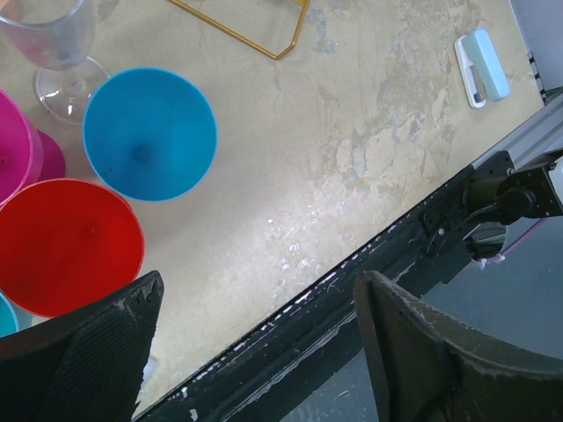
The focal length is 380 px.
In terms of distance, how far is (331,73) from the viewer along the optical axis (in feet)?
1.56

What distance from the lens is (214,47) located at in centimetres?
41.8

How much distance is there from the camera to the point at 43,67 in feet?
0.79

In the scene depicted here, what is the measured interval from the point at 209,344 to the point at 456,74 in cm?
50.7

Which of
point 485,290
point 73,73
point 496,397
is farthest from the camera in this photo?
point 485,290

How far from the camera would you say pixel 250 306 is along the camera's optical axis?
1.448ft

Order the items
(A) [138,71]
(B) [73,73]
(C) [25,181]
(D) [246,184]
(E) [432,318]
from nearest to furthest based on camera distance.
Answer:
(E) [432,318] → (C) [25,181] → (A) [138,71] → (B) [73,73] → (D) [246,184]

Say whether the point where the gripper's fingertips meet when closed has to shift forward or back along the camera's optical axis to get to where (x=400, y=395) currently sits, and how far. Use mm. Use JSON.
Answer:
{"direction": "back", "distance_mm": 40}

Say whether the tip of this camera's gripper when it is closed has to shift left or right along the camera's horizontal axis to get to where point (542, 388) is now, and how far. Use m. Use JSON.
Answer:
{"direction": "right", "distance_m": 0.041}

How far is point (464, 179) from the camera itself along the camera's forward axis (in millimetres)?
556

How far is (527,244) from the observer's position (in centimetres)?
61.4

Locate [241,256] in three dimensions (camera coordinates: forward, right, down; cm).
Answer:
(43.6, -4.6, 5.2)

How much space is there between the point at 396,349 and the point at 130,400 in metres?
0.08

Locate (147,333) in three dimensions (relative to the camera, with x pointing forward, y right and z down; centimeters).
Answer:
(13.0, -4.6, 4.2)

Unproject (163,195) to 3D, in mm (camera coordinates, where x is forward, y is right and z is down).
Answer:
(254, -79, -10)

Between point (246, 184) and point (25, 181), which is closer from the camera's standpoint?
point (25, 181)

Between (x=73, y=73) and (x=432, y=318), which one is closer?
(x=432, y=318)

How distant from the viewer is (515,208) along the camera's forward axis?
45.2 centimetres

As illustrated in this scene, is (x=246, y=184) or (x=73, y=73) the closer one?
(x=73, y=73)

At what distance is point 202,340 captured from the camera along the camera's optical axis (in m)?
0.42

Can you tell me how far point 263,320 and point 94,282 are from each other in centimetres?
24.4

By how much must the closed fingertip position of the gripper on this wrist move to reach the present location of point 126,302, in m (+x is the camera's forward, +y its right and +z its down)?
(-0.034, -0.041, 0.001)

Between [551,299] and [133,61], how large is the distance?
73.3cm

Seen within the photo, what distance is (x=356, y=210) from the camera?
19.47 inches

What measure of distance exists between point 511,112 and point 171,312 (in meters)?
0.59

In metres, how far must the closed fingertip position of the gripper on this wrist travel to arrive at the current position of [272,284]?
0.31

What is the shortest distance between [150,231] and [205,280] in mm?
80
